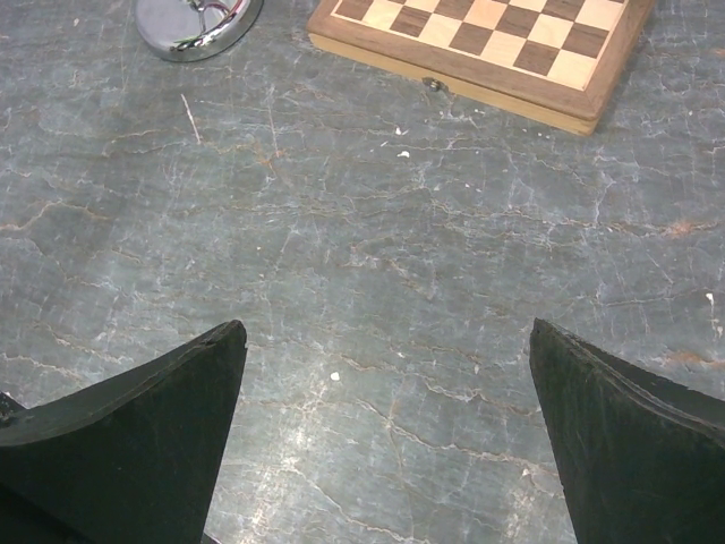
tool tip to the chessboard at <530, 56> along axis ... 13 in
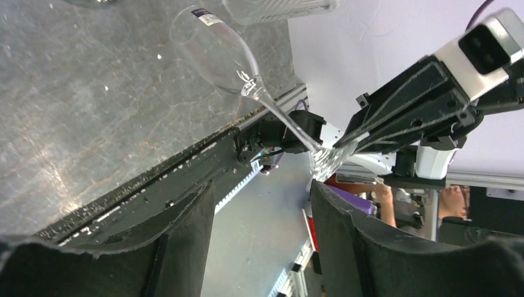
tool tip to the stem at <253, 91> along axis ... 5 in
